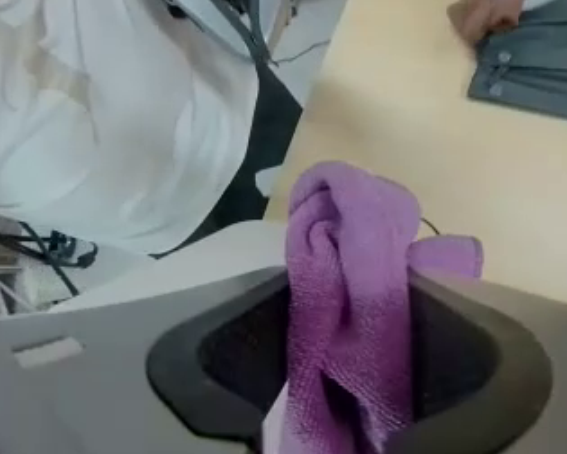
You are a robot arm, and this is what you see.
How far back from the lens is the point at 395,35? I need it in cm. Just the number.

37

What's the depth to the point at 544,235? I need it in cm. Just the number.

33

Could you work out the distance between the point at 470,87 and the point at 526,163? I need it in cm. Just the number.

16

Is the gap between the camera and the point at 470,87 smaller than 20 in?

Yes

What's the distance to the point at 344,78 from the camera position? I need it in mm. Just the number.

427

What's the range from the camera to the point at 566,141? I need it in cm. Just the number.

28

